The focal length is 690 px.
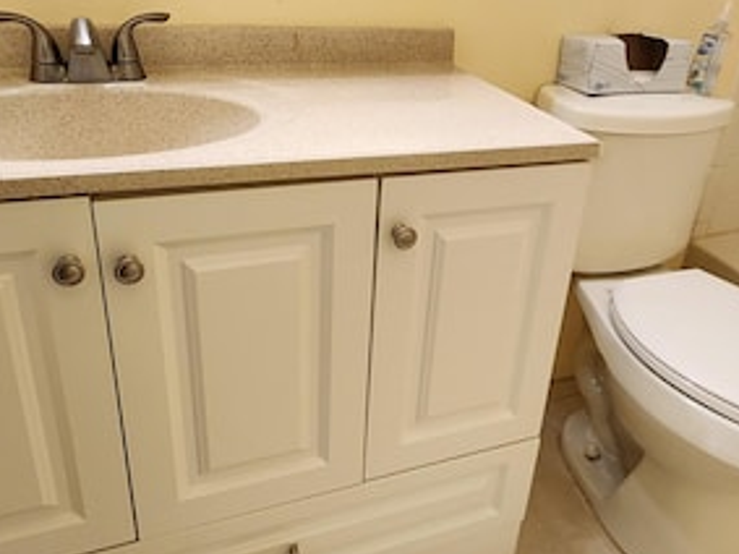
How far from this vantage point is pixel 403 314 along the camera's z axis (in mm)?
926

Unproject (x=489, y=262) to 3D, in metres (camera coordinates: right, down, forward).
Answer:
(0.17, -0.02, 0.93)

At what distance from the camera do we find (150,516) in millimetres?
951

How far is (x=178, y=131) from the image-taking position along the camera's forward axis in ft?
3.31

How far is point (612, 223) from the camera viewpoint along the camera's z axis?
125 cm

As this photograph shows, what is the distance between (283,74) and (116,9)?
26 centimetres

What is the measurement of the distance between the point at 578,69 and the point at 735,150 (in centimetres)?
53

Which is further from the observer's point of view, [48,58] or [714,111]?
[714,111]

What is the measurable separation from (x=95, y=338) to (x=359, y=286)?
307mm

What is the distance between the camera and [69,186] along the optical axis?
0.71 m

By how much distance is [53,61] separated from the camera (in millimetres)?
998

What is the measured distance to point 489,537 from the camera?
1208mm

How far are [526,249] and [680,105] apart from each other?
0.49 meters

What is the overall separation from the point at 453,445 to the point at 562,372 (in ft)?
2.48

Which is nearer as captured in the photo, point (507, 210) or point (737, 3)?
point (507, 210)

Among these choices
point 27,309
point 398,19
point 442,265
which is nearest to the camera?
point 27,309

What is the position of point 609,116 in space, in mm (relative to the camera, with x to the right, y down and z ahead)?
(414, -276, 1146)

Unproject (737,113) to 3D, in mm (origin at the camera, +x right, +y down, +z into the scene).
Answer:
(817, -361, 1460)

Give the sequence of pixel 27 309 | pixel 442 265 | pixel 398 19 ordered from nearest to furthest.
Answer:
pixel 27 309 < pixel 442 265 < pixel 398 19

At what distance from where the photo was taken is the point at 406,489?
1082 mm

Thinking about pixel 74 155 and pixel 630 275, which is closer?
pixel 74 155

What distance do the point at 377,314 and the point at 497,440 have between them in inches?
13.4

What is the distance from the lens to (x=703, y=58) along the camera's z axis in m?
1.29
